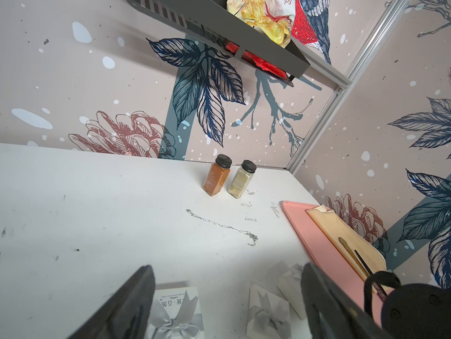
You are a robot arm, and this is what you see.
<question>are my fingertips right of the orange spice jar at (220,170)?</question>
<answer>yes</answer>
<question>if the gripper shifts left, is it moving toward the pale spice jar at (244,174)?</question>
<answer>no</answer>
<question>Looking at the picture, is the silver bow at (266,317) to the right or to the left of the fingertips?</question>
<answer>right</answer>
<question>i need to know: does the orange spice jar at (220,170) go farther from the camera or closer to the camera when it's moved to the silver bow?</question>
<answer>closer</answer>
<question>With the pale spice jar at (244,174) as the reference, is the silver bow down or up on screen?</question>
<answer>down</answer>
